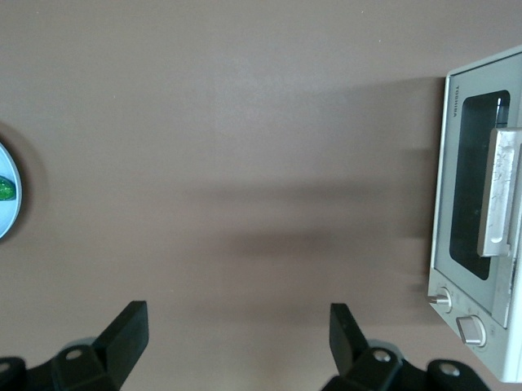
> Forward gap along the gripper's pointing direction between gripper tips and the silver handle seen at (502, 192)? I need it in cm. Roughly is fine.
It's 17 cm.
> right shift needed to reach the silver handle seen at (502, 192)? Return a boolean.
true
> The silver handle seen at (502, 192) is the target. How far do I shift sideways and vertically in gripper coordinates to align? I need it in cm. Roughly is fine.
It's 25 cm to the right and 4 cm up.
